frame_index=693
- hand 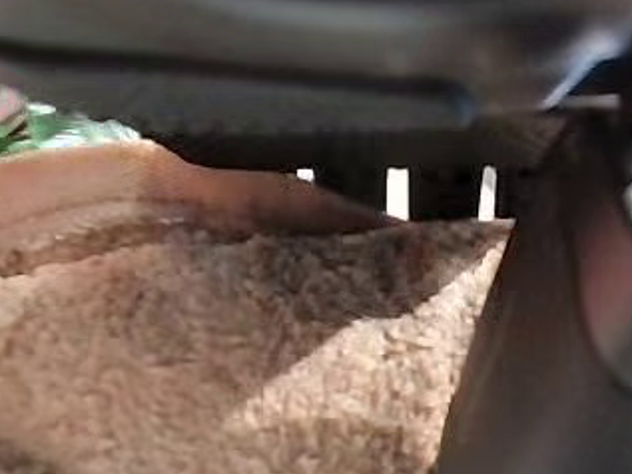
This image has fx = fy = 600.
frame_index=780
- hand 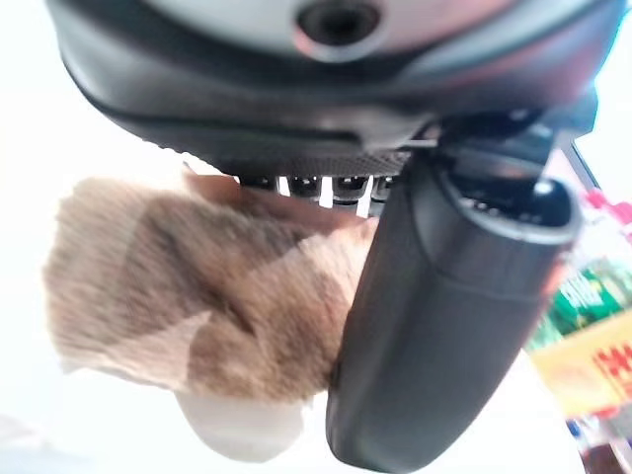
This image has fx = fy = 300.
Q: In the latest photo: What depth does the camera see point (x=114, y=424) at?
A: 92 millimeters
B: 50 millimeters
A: A
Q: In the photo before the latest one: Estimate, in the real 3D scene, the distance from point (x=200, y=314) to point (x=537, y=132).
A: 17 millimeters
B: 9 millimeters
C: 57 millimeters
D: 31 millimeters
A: C
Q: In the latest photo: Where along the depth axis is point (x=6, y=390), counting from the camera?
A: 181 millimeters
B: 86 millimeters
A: B
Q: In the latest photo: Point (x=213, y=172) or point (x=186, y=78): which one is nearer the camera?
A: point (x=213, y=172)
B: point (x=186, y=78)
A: B
